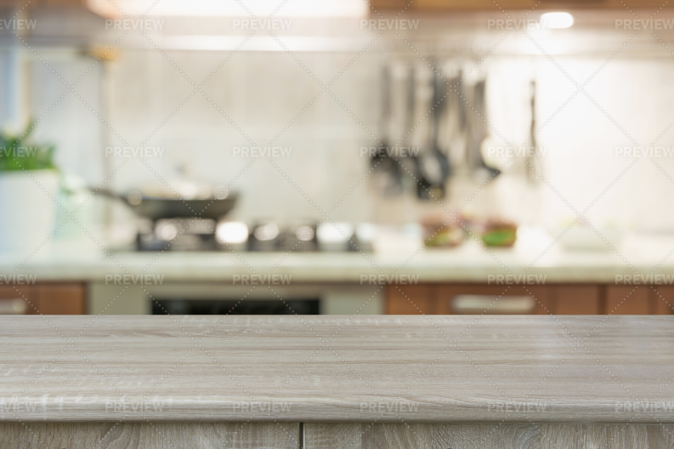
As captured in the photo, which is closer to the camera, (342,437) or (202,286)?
(342,437)

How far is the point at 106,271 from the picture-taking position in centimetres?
186

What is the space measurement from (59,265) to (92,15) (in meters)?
0.82

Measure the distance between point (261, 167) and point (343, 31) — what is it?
0.57 meters

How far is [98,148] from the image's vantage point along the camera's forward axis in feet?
7.87

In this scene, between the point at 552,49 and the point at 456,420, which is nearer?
the point at 456,420

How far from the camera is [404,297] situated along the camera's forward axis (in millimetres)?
1896

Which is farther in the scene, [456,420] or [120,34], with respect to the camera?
[120,34]

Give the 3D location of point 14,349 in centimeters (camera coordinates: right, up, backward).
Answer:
(-41, -16, -83)

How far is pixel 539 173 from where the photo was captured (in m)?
2.42

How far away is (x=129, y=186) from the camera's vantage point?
7.91 ft

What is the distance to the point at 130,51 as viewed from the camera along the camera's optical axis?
235 cm

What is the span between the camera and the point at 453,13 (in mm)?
1993

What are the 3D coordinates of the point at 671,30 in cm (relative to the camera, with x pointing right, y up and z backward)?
(116, 67, -230)

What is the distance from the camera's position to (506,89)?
2.37m

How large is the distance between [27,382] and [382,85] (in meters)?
1.89

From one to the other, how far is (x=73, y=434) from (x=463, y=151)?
75.1 inches

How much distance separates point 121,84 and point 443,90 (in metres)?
1.16

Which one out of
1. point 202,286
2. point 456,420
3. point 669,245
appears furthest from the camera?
point 669,245

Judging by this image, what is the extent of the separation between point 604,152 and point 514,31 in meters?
0.57

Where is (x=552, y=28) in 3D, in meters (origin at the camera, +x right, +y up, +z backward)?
(0.73, 0.67, -2.25)

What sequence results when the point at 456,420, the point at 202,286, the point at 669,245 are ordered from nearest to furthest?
the point at 456,420 → the point at 202,286 → the point at 669,245

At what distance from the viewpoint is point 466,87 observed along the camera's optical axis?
2342 mm
